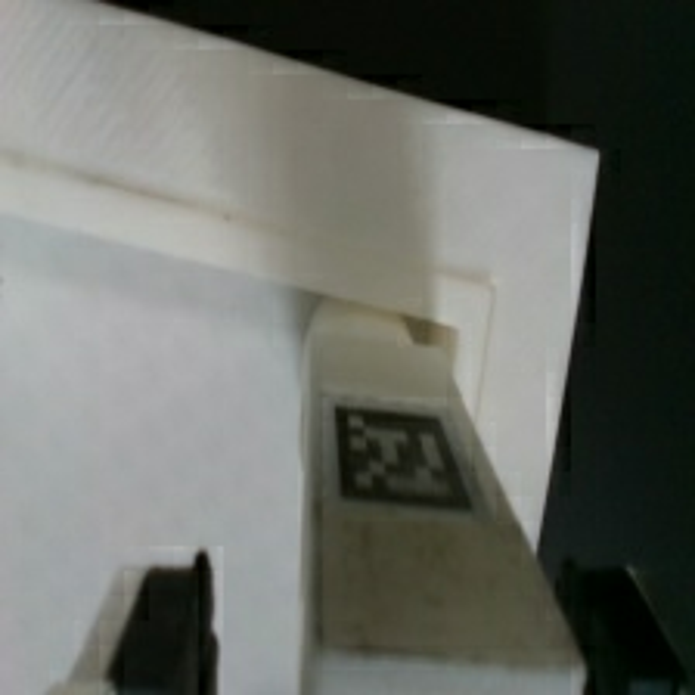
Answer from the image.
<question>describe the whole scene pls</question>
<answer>A white panel with a raised border fills most of the view, and its corner points to the upper right against a dark background. A pale, blocky part carrying a square fiducial-style tag runs from the bottom of the frame up to the inside of that corner. Dark gripper fingers show at the lower left and lower right, and the image is a bit blurry.</answer>
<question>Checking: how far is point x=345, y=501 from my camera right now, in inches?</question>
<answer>2.7</answer>
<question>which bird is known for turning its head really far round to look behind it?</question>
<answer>The owl is known for that.</answer>
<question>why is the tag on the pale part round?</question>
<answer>It isn't round, the tag is square.</answer>
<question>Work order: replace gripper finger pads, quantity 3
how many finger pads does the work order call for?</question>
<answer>It calls for 3 finger pads.</answer>
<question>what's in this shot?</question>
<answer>A close-up of a pale block-like part with a black and white square marker on it, sitting by the corner of a white panel, with dark gripper fingers at the bottom edges.</answer>
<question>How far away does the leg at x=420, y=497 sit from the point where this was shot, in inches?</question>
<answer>2.8</answer>
